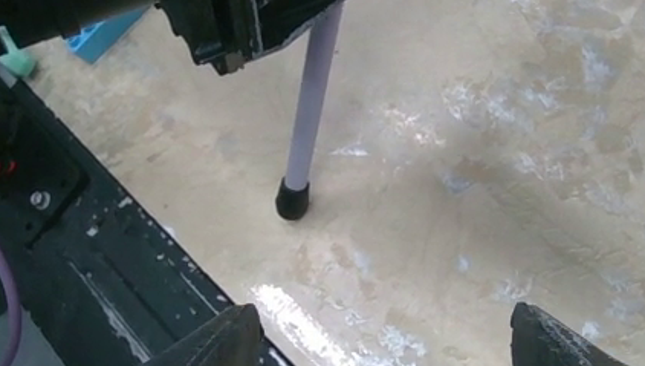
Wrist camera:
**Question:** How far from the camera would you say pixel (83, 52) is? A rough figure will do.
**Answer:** Depth: 53 centimeters.

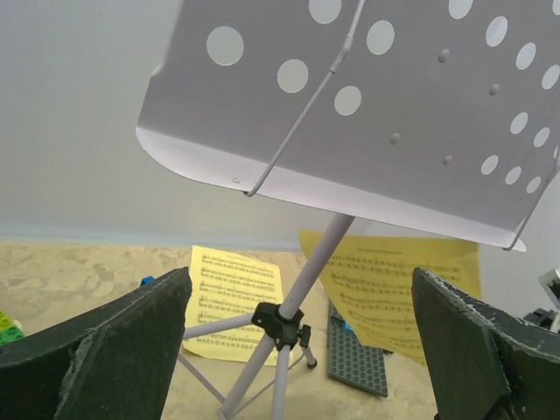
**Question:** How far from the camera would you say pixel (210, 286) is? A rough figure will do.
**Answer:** Depth: 79 centimeters.

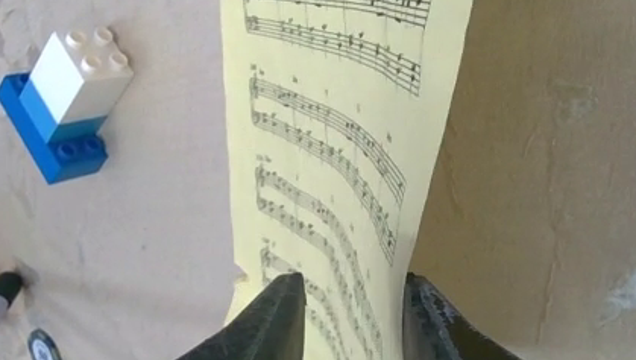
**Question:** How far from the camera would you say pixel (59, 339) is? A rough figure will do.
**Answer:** Depth: 49 centimeters.

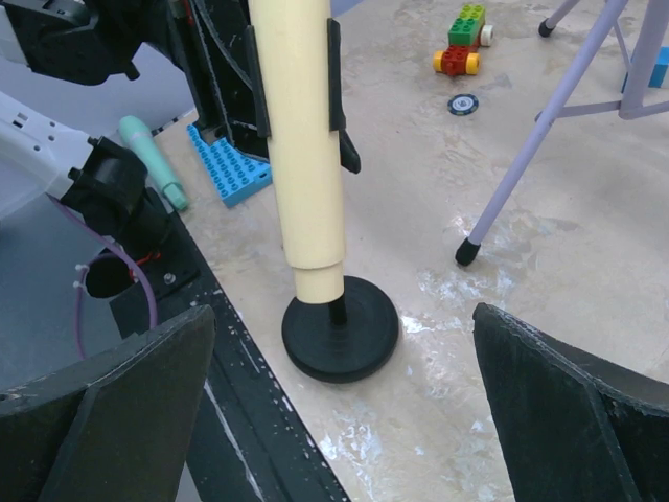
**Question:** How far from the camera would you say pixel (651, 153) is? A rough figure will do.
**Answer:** Depth: 48 centimeters.

